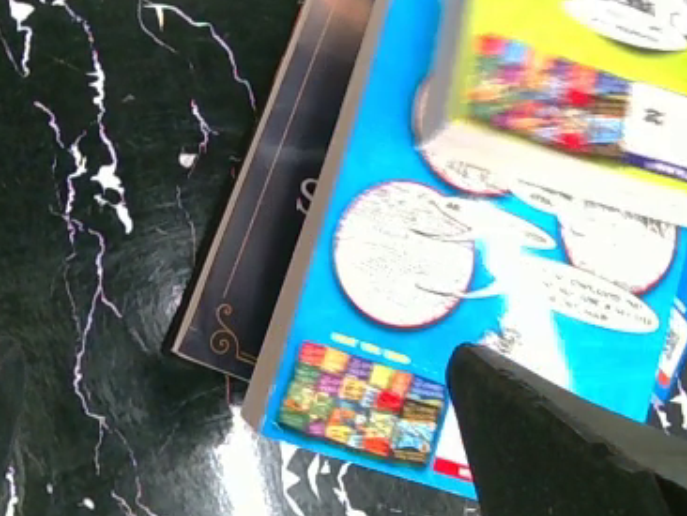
If you guide a person sharing the camera's view toward the dark book near (226, 316) by clock directions, with 12 straight ahead, is it closer to 3 o'clock or 9 o'clock?
Answer: 9 o'clock
Suppose the robot spins its wrist half a turn around the camera's viewing axis. Would the blue book near (427, 254) then appear left or right of the dark book near (226, 316)?
Answer: left
